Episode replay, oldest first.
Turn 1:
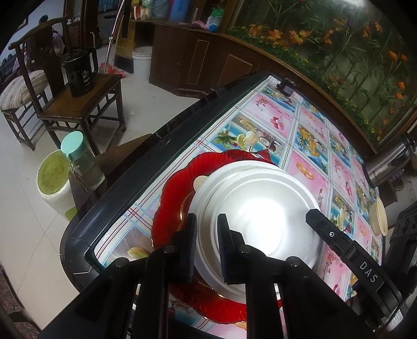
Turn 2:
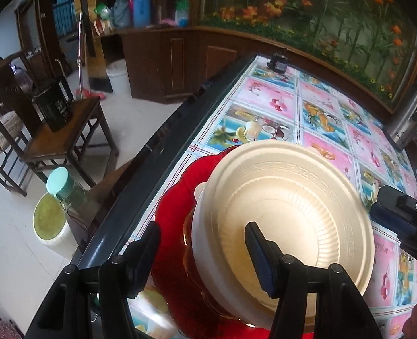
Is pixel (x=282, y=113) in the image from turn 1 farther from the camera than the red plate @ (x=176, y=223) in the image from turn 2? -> yep
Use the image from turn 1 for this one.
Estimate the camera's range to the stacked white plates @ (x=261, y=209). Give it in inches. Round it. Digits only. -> 6
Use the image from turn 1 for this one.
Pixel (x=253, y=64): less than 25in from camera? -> nope
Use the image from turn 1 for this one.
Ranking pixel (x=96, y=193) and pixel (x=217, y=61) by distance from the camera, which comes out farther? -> pixel (x=217, y=61)
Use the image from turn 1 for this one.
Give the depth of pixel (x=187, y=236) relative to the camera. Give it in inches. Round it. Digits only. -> 4
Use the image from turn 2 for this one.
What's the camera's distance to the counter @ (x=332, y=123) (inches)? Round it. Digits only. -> 13
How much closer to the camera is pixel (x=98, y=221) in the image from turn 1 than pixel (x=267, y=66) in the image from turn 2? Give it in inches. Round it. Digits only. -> 13
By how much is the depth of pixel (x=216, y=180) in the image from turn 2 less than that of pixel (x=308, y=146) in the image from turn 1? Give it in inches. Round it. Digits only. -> 9
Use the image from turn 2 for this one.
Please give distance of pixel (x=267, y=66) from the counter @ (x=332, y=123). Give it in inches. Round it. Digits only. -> 11
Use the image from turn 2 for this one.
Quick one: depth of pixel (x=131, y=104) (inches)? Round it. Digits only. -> 58
